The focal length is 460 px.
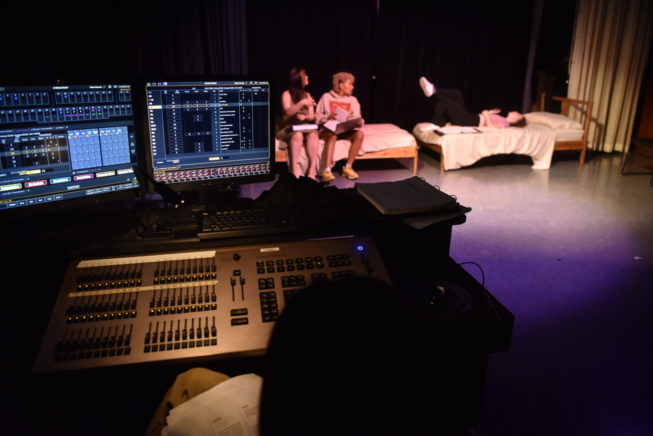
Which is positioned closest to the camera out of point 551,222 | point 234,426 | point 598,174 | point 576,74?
point 234,426

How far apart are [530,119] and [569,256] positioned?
10.6ft

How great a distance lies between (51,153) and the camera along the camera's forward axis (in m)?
1.22

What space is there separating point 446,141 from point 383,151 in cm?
70

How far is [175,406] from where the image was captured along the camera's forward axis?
3.32 ft

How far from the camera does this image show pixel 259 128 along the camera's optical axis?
1.51 m

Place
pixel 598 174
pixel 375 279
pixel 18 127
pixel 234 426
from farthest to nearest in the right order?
1. pixel 598 174
2. pixel 18 127
3. pixel 234 426
4. pixel 375 279

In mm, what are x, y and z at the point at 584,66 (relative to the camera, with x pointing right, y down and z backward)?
(3300, -1937, -5926)

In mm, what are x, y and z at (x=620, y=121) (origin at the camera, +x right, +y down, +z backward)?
(3732, -1220, -5891)

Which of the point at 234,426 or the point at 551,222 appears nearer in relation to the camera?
the point at 234,426

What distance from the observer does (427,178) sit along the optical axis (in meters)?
4.96

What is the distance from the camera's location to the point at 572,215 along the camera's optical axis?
3828 mm

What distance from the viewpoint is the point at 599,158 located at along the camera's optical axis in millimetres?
5785

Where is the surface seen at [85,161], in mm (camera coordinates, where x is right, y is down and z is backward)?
(-658, -153, -1267)

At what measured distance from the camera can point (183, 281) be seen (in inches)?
44.2

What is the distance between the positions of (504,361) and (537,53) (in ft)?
19.9

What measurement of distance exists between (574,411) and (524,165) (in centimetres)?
423

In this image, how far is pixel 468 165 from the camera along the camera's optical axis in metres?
5.29

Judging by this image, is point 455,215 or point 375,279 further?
point 455,215

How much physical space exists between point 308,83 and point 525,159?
2.92 meters

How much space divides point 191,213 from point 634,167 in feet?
18.0

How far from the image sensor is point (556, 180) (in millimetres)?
4871
